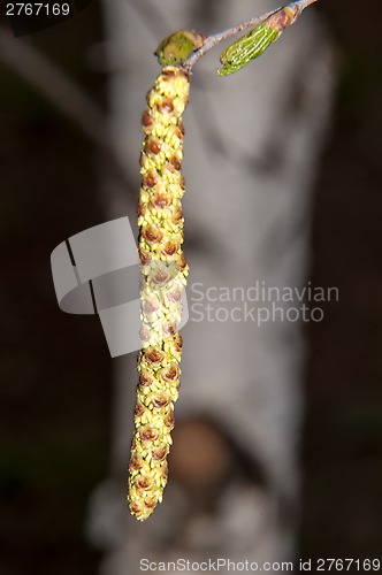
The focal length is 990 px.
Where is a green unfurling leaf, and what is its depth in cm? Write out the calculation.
Position in the image: (247, 48)
Edge pixels: (218, 71), (279, 30)
Span in the image = sqrt((279 - 218)**2 + (71 - 30)**2) = 73 px
Real span ~ 1.0 cm
Depth = focal length * real span / span in the image = 990 * 1.0 / 73 = 13.6 cm
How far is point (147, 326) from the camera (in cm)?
15.7
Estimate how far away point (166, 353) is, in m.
0.16
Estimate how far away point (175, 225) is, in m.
0.15
